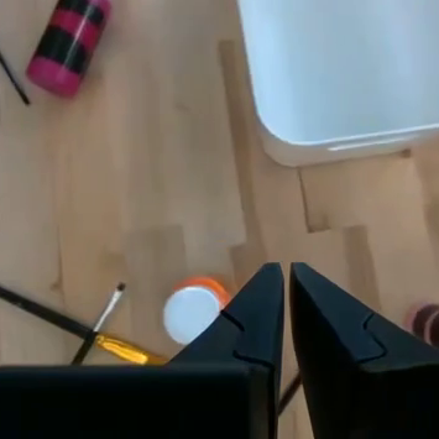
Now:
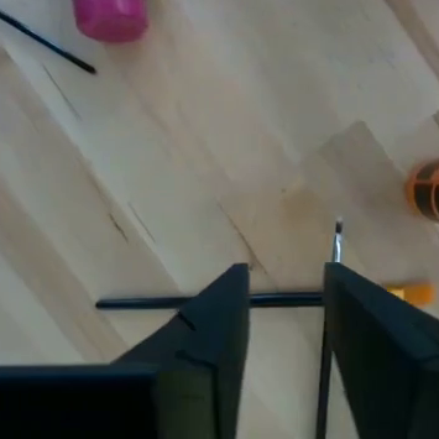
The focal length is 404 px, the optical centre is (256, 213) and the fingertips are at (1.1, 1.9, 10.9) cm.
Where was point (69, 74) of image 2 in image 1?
[11, 97]
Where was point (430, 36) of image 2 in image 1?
[253, 195]
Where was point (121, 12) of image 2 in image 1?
[57, 81]
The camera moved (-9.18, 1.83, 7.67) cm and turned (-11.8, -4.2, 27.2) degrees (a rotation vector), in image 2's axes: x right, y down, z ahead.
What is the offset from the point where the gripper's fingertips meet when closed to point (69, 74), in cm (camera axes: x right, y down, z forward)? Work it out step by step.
Same point in image 1: (11, 97)
Lens distortion: small
With the camera's turn undone = (11, 97) rotated by (11.8, 4.2, -27.2) degrees = (-7, 135)
Parallax in x = -7 - 69 = -76 px
Pixels from centre = -7 - 256 = -263 px
Depth = (focal length · move right - pixels from centre · move ahead) / parallax = (404 · (-9.18) - (-263) · 7.67) / (-76) = (-3708.72 - (-2017.21)) / (-76) = -1691.51 / (-76) = 22.3 cm
Right of the camera = (x - centre x) · depth / focal length = (69 - 256) · 22.3 / 404 = -10.3 cm
Down from the camera = (y - centre y) · depth / focal length = (74 - 213) · 22.3 / 404 = -7.7 cm
From the fingertips = (right, down, depth) - fingertips = (-10.3, -7.7, 22.3) - (1.1, 1.9, 10.9) = (-11.4, -9.6, 11.4) cm
Between the fingers? no
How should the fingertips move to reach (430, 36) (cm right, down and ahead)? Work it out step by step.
Same point in image 1: (253, 195)
Lens distortion: small
With the camera's turn undone = (253, 195) rotated by (11.8, 4.2, -27.2) degrees = (254, 109)
Parallax in x = 254 - 430 = -176 px
Pixels from centre = 254 - 256 = -2 px
Depth = (focal length · move right - pixels from centre · move ahead) / parallax = (404 · (-9.18) - (-2) · 7.67) / (-176) = (-3708.72 - (-15.34)) / (-176) = -3693.38 / (-176) = 21.0 cm
Right of the camera ≈ 9.2 cm
Down from the camera ≈ -9.3 cm
From the fingertips = (right, down, depth) - fingertips = (9.2, -9.3, 21.0) - (1.1, 1.9, 10.9) = (8.1, -11.2, 10.1) cm
Between the fingers? no
